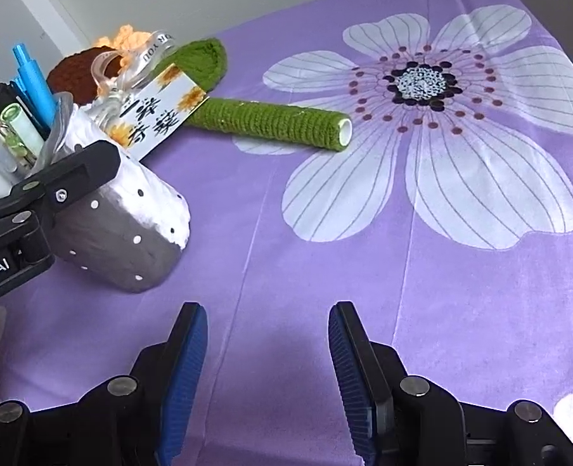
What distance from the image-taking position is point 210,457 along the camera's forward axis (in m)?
0.144

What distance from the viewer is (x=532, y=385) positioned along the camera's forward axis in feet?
0.370

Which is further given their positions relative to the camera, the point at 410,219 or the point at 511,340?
the point at 410,219

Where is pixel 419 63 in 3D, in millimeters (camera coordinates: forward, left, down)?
(239, -92, -114)

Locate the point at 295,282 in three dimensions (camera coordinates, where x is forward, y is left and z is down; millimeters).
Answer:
(183, -4, 23)

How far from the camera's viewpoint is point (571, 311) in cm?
12.0

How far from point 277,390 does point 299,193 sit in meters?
0.108

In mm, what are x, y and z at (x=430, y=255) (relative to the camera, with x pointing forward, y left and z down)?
(163, -63, 10)

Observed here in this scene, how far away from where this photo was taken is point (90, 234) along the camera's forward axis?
0.169 meters

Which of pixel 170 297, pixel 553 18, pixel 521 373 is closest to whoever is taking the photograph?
pixel 521 373

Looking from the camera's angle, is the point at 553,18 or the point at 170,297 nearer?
the point at 170,297

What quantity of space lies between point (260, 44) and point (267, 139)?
0.160m

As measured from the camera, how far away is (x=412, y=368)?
0.138 meters

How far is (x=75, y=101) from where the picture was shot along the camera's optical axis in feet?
1.104

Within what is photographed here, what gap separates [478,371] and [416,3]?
313 mm

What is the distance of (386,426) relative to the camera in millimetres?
73

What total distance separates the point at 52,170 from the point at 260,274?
0.359ft

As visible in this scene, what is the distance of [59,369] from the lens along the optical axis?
205 millimetres

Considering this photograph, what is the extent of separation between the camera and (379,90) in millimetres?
242

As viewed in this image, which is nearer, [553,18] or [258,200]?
[258,200]

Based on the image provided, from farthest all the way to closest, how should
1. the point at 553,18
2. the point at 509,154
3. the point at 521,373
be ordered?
the point at 553,18
the point at 509,154
the point at 521,373

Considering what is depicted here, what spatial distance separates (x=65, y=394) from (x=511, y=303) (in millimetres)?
236

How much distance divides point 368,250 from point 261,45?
0.894 ft
